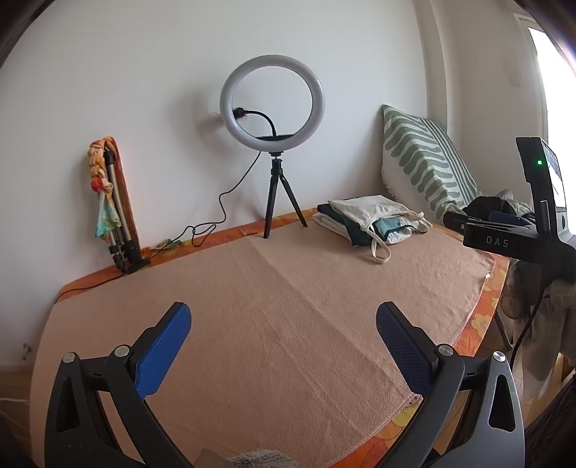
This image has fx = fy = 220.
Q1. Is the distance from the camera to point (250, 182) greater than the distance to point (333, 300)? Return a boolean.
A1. true

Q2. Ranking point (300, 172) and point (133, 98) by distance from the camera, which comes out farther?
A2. point (300, 172)

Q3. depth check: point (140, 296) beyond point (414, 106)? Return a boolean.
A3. false

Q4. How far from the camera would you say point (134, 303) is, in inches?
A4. 14.2 inches

